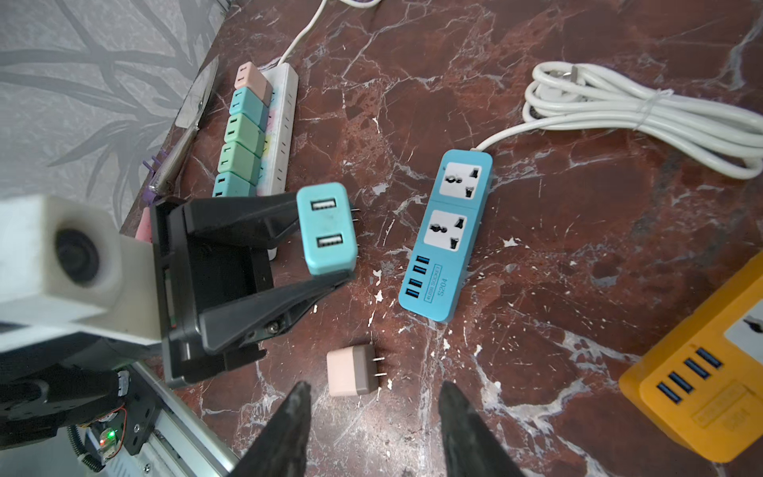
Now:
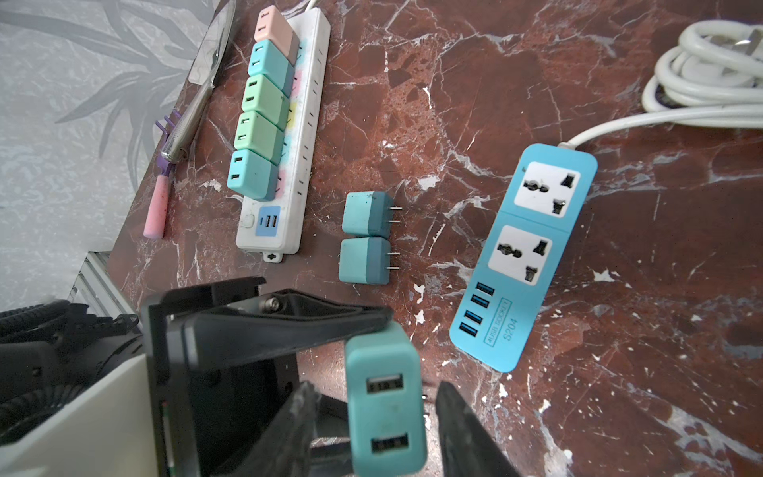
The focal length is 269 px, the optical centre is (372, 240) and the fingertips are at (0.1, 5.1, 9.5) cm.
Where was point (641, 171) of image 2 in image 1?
[527, 164]
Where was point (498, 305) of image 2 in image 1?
[432, 270]
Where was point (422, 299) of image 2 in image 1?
[380, 281]
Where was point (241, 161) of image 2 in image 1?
[223, 181]
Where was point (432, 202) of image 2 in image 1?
[384, 203]
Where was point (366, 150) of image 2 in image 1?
[330, 168]
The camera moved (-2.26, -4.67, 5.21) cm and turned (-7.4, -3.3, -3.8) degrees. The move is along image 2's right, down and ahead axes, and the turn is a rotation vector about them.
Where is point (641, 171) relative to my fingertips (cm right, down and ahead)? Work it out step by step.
Match in image 1: (527, 164)
Lens distortion: small
Without the rotation = (527, 164) rotated by (7.4, 3.3, 3.8) degrees = (562, 133)
Shift in x = 562 - 641 = -79 px
Pixels from centre = 562 - 372 = 190 px
Depth = (focal length × move right - pixels from centre × move ahead) / shift = (269 × (-2.26) - 190 × 5.21) / (-79) = (-607.94 - 989.9) / (-79) = -1597.84 / (-79) = 20.2 cm
Right of the camera ≈ 20.3 cm
Down from the camera ≈ -4.9 cm
Offset = (right, down, depth) - fingertips = (20.3, -4.9, 20.2) - (0.1, 5.1, 9.5) = (20.2, -10.0, 10.7) cm
Between the fingers? no
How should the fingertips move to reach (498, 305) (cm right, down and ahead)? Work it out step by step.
Match in image 1: (432, 270)
Lens distortion: small
Without the rotation = (432, 270) rotated by (7.4, 3.3, 3.8) degrees = (447, 240)
Shift in y = 240 - 305 = -65 px
Pixels from centre = 240 - 240 = 0 px
Depth = (focal length × move down - pixels from centre × move ahead) / shift = (269 × (-4.67) - 0 × 5.21) / (-65) = (-1256.23 - 0) / (-65) = -1256.23 / (-65) = 19.3 cm
Right of the camera ≈ 9.1 cm
Down from the camera ≈ 4.3 cm
Offset = (right, down, depth) - fingertips = (9.1, 4.3, 19.3) - (0.1, 5.1, 9.5) = (9.0, -0.8, 9.8) cm
Between the fingers? no
